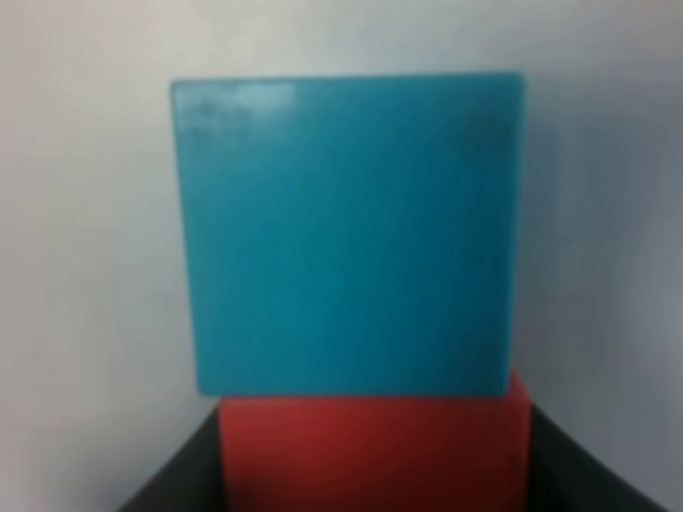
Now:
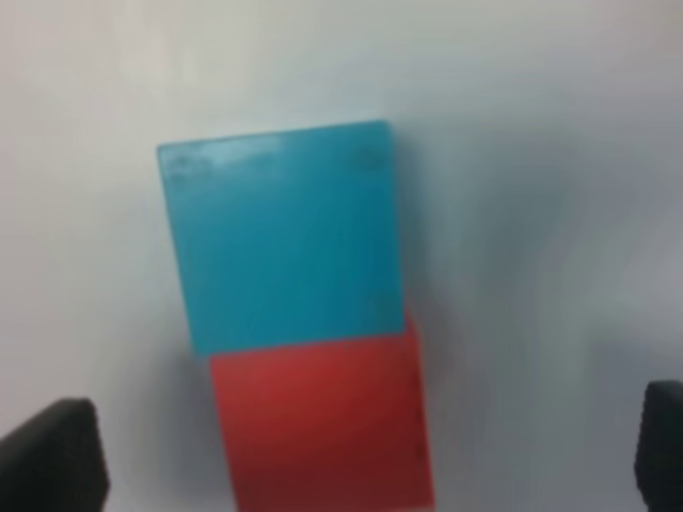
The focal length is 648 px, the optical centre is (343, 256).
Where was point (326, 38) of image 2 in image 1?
out of view
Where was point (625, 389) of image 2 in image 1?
out of view
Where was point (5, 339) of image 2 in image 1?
out of view
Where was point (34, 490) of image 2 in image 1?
on the gripper
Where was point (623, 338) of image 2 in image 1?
out of view
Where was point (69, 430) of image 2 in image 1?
on the gripper
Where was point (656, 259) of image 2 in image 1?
out of view
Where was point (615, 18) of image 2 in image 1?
out of view
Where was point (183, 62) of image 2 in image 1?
out of view
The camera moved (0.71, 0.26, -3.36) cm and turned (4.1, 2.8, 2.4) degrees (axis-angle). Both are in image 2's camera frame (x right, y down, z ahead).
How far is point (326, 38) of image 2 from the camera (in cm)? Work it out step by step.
Same point in image 1: out of view, so can't triangulate
Depth by eye: about 13.7 cm
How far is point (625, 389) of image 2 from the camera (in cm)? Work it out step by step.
Same point in image 1: out of view, so can't triangulate
Depth by eye: about 16.0 cm
